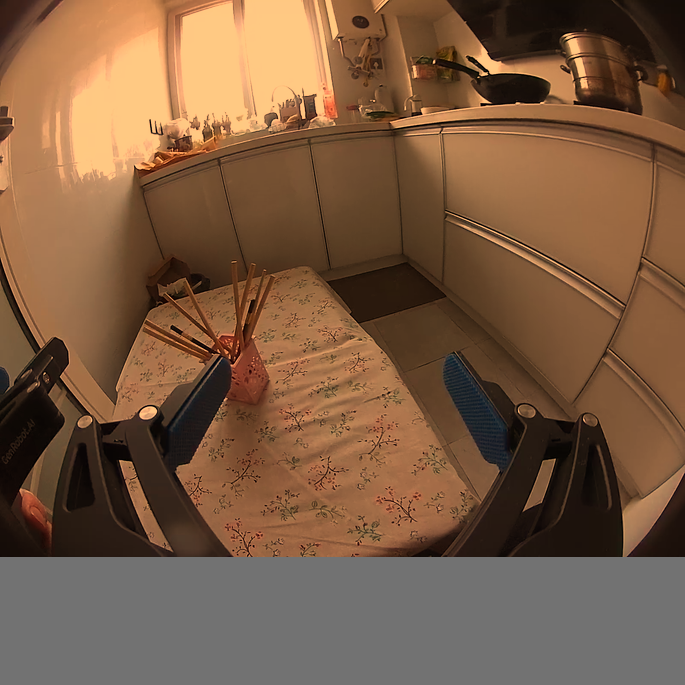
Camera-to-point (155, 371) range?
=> 485 mm
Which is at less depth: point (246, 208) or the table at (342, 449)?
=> the table at (342, 449)
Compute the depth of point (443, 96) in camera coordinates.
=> 1218 mm
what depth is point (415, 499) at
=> 230 mm
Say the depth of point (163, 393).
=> 428 mm
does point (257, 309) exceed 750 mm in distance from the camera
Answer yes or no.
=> no
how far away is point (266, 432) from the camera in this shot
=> 354 mm
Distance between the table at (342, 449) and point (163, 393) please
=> 388 mm
